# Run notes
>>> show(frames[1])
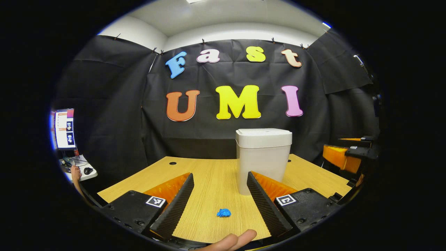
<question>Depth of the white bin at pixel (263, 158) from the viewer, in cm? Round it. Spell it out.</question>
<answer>thirty centimetres</answer>
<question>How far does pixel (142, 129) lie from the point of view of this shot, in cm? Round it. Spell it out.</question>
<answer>eighty centimetres</answer>
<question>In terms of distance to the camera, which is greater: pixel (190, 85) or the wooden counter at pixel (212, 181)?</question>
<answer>pixel (190, 85)</answer>
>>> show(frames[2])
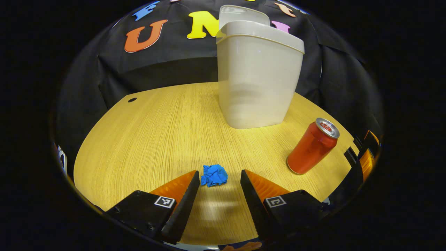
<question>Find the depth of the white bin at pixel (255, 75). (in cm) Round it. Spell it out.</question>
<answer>seventeen centimetres</answer>
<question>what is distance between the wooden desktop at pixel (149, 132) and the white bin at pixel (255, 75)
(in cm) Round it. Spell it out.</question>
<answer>twenty-seven centimetres</answer>
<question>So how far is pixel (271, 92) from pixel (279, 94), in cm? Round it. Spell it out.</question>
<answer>two centimetres</answer>
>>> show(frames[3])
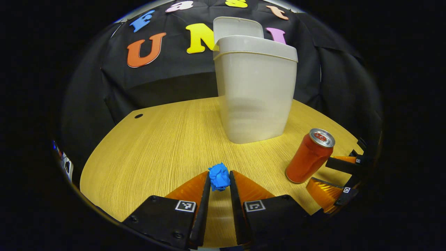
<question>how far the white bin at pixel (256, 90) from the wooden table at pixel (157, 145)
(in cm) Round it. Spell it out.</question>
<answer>twenty-nine centimetres</answer>
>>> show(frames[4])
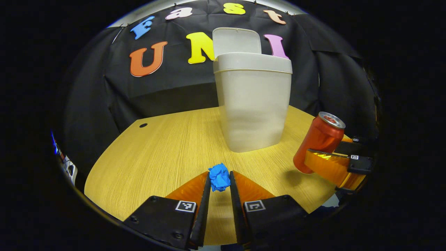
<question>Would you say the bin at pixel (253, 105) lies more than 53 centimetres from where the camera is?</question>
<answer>no</answer>
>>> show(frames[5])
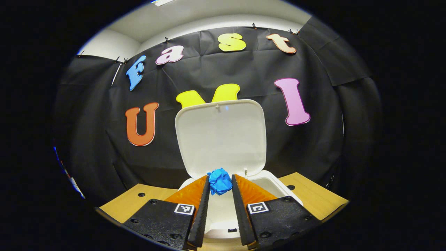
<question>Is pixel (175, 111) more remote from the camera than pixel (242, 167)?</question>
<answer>yes</answer>
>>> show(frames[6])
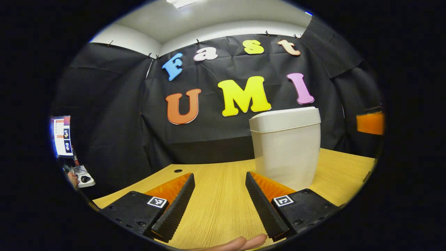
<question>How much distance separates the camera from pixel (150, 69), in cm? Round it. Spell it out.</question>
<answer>seventy-nine centimetres</answer>
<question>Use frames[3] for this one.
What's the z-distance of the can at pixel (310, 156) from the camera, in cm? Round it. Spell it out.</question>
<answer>twelve centimetres</answer>
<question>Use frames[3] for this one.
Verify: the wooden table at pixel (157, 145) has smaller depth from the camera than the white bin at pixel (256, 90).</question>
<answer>no</answer>
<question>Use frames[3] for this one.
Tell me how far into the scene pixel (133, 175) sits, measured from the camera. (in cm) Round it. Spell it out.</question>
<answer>seventeen centimetres</answer>
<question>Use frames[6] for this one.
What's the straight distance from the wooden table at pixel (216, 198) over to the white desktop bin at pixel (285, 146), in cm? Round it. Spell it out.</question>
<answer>twenty-six centimetres</answer>
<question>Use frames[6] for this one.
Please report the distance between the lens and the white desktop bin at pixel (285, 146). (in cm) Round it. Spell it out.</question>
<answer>twenty-three centimetres</answer>
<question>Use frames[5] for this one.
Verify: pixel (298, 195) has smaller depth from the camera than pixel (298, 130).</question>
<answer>yes</answer>
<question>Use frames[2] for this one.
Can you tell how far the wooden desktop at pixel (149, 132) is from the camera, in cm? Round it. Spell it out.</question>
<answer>twenty-four centimetres</answer>
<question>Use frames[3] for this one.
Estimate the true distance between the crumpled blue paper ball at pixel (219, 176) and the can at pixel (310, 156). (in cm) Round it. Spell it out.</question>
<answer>thirteen centimetres</answer>
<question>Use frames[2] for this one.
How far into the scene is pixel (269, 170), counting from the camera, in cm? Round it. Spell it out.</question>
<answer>seventeen centimetres</answer>
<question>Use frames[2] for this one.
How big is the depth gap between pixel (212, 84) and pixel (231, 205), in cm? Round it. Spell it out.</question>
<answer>forty-four centimetres</answer>
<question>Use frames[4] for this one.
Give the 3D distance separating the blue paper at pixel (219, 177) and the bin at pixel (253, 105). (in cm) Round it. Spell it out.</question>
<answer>seventeen centimetres</answer>
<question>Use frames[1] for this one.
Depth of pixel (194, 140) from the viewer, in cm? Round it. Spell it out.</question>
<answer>seventy-nine centimetres</answer>
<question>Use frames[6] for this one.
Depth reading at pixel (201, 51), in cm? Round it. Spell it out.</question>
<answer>seventy-eight centimetres</answer>
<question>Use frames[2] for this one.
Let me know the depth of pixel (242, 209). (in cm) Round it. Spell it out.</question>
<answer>eleven centimetres</answer>
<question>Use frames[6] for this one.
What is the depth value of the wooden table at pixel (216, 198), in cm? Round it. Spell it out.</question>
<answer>twenty-eight centimetres</answer>
